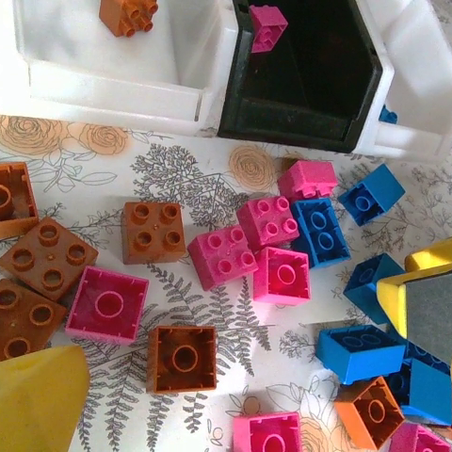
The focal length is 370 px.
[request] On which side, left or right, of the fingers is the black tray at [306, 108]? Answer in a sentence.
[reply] The side of the gripper that the black tray is on is the right.
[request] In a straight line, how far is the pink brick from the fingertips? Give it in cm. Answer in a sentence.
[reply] The pink brick is located 13.0 centimetres from the end effector's fingertips.
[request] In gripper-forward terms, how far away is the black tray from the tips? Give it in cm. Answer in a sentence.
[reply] The gripper's remaining advance to be level with the black tray is 21.0 centimetres.
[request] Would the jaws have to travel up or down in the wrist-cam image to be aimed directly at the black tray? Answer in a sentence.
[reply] To aim directly at the black tray, the end effector must shift, in its own camera frame, up.
